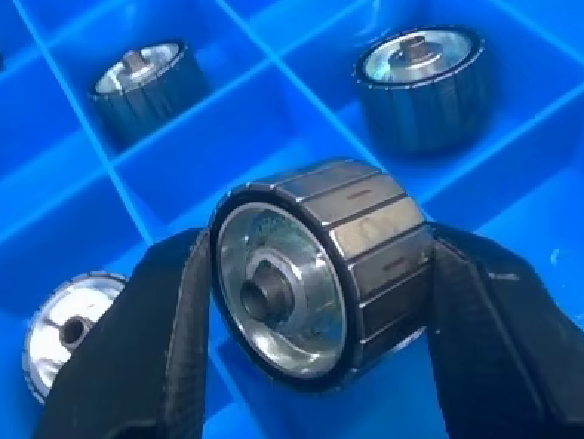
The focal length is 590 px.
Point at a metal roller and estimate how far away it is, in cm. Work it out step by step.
Pixel: (320, 248)
Endpoints: (296, 171), (353, 378)
Size in the image = √((353 − 296)² + (378 − 171)²) = 215 px
Real size ≈ 3.5 cm
Depth = focal length × real size / size in the image = 590 × 3.5 / 215 = 9.6 cm
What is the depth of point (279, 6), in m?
0.199
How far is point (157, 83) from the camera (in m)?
0.164
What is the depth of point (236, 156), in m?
0.161
